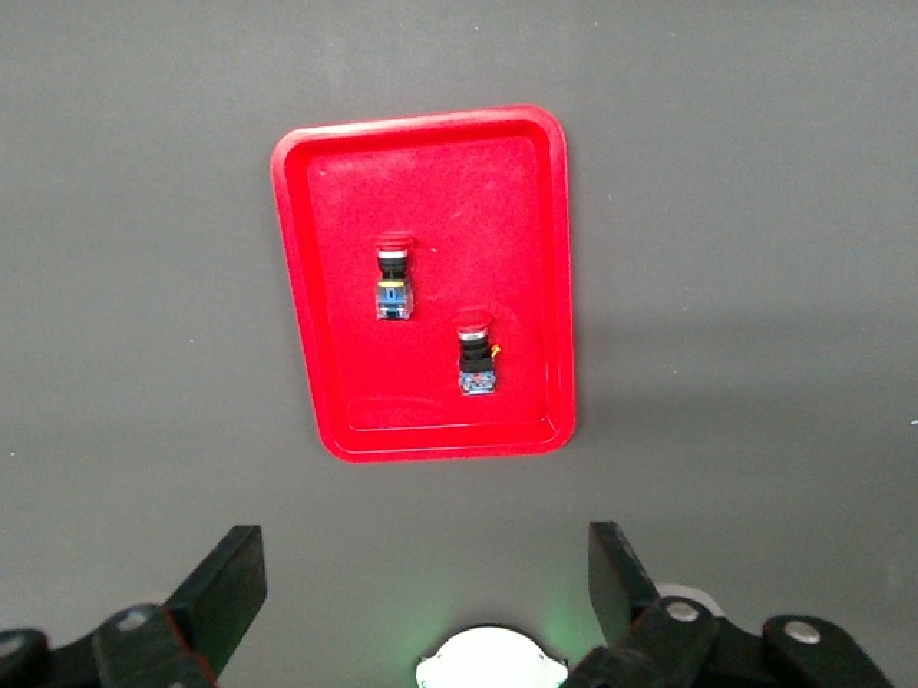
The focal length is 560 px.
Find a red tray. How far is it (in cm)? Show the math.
Location: (469, 182)
Edges: (414, 118), (448, 456)
Span in pixels = sqrt((448 - 414)^2 + (456 - 118)^2) = 340 px
Actual span ≈ 32.9 cm
Depth = focal length * actual span / span in pixels = 560 * 32.9 / 340 = 54.2 cm
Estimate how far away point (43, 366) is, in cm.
60.5
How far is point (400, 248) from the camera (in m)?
0.516
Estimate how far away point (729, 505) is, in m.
0.606
